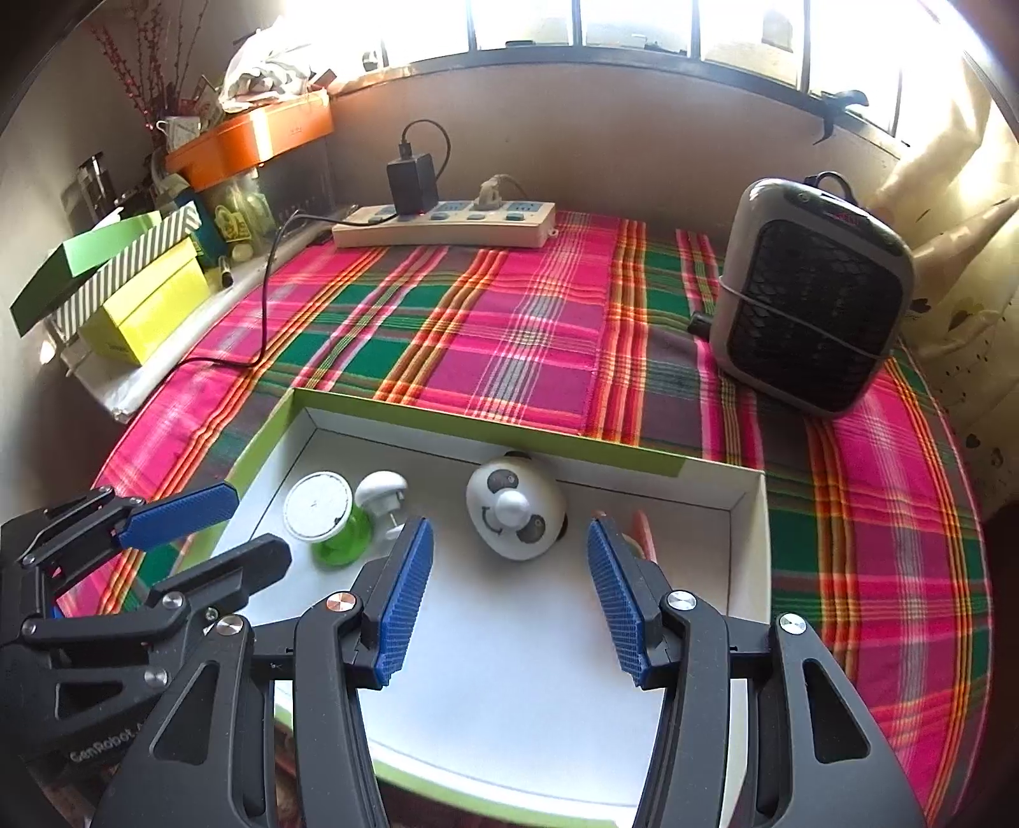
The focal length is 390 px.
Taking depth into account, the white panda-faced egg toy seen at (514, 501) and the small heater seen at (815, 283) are 0.190 metres apart.
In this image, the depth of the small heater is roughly 0.147 metres.
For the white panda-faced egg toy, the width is 0.040 metres.
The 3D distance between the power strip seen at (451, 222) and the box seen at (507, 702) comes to 0.393 metres.
